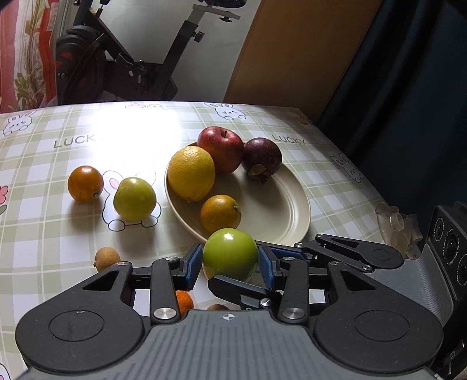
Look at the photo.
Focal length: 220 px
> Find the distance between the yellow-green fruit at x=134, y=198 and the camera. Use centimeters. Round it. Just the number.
20
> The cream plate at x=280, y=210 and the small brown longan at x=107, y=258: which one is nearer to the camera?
small brown longan
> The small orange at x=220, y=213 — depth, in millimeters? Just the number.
213
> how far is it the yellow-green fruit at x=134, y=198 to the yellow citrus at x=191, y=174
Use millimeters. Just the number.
64
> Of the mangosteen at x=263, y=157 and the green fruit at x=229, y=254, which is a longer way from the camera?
mangosteen
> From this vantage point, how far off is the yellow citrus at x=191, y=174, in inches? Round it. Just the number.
9
